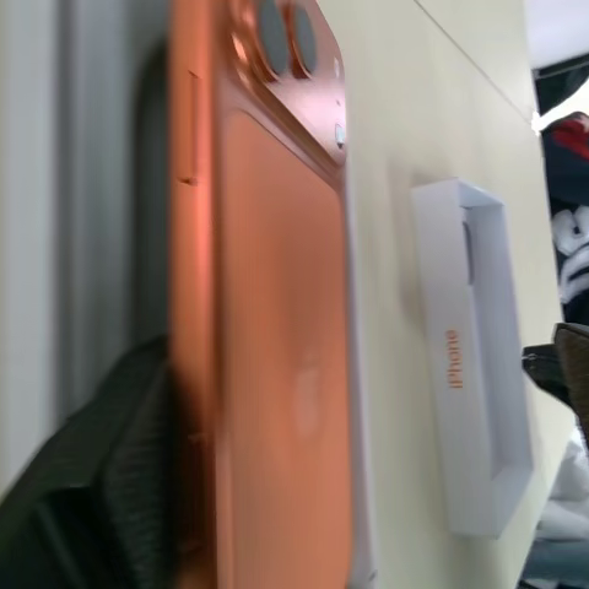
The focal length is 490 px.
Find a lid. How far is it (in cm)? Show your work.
Location: (474, 369)
Opposite edges: (455, 179), (496, 539)
Apparent size = √((496 - 455)² + (539 - 179)²) = 362 px
Actual size ≈ 20.2 cm
Distance from the camera = focal length · actual size / apparent size = 490 · 20.2 / 362 = 27.3 cm
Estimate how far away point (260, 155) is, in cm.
10.0
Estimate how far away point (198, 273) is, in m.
0.079
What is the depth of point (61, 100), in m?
0.094
